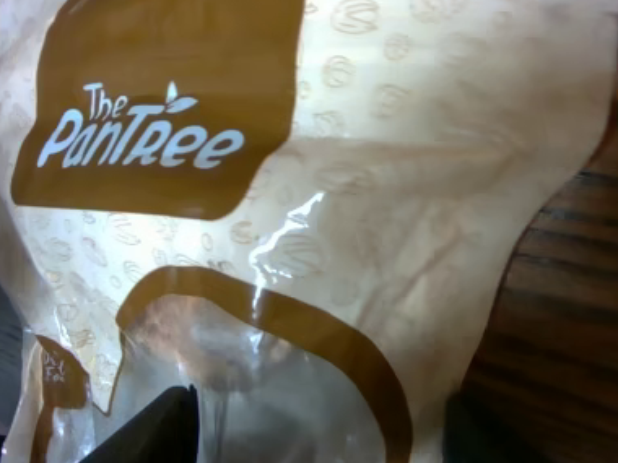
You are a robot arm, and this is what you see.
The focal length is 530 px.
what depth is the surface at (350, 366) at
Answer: 3 in.
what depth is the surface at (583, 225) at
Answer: 3 in.
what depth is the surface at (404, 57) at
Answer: 3 in.
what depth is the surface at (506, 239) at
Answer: 3 in.
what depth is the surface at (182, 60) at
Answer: 4 in.
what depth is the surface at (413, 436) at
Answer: 3 in.
